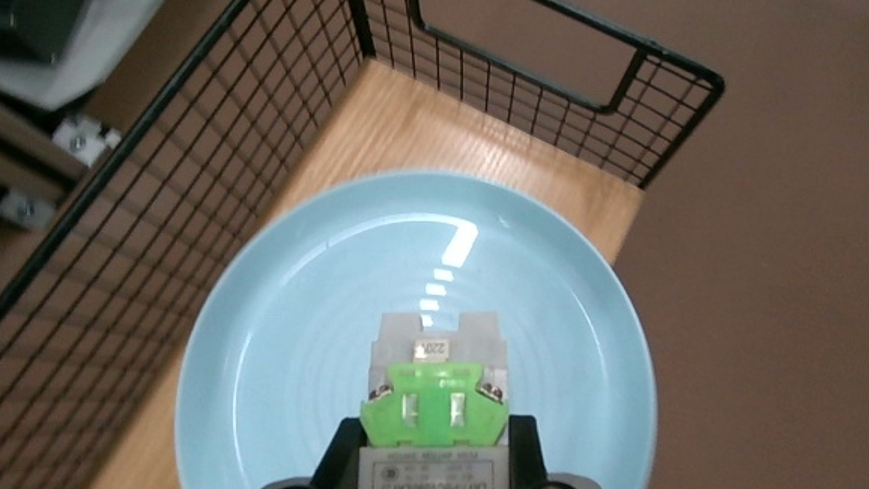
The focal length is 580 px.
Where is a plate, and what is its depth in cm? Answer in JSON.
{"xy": [435, 244], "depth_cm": 25.9}
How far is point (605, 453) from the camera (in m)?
0.238
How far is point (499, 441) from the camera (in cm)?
14.2
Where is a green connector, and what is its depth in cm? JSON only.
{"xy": [432, 403], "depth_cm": 14.4}
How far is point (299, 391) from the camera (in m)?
0.241
